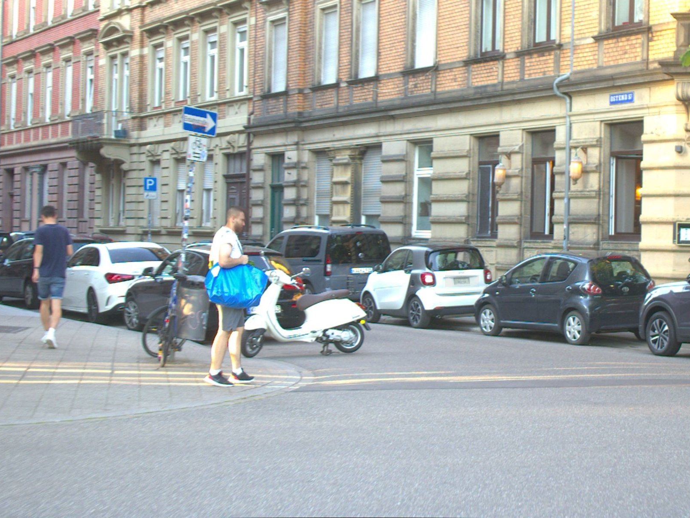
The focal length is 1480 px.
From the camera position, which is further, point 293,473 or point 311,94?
point 311,94

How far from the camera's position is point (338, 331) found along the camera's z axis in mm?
19462

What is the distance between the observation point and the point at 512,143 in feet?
103

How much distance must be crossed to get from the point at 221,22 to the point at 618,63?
65.8ft

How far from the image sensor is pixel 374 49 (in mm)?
36874

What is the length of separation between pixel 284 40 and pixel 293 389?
86.9ft

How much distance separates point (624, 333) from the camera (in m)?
23.4

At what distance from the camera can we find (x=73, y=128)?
191 feet

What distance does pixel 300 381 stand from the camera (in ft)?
54.0

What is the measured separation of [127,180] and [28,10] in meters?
16.2

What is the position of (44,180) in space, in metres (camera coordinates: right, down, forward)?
(-12.80, -3.32, 62.77)

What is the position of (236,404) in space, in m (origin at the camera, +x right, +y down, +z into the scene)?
(-1.03, 1.37, 13.99)

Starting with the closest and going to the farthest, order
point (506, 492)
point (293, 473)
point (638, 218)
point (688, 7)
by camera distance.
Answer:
point (506, 492), point (293, 473), point (688, 7), point (638, 218)

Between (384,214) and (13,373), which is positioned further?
(384,214)

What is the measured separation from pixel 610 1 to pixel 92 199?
31.7m

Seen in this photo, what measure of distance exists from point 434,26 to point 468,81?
2380mm

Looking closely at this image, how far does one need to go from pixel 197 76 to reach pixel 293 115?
27.6 feet

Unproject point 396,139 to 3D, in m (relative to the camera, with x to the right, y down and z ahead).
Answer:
(1.23, -2.85, 35.54)

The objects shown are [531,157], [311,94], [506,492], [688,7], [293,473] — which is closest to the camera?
[506,492]

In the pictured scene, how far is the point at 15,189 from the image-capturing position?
6540 cm

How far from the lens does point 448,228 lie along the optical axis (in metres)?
33.4

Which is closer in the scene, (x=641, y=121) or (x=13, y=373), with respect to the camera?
(x=13, y=373)

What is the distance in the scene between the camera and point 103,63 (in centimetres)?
5587
